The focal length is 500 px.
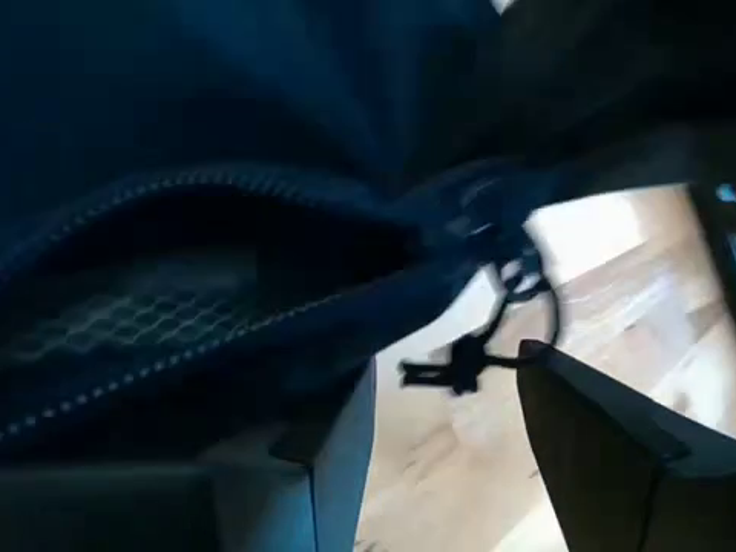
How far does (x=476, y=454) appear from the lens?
0.211 metres

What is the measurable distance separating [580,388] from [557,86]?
0.167 feet

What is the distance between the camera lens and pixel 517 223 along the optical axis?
9.9 cm

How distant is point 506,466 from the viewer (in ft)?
0.723

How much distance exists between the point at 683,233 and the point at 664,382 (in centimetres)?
13.6

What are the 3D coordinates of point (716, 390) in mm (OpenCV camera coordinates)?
(270, 88, 360)

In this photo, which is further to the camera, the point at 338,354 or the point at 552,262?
the point at 552,262

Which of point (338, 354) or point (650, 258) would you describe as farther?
point (650, 258)

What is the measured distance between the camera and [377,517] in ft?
0.589

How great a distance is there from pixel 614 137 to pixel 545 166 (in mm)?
13

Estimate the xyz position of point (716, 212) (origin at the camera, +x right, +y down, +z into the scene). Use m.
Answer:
(0.303, -0.055, 0.406)

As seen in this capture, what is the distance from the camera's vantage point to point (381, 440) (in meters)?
0.187

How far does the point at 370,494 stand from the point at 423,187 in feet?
0.417

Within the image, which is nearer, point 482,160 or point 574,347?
point 482,160

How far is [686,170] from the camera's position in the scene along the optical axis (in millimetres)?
91

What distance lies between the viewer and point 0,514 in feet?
0.120

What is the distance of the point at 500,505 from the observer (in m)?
0.213
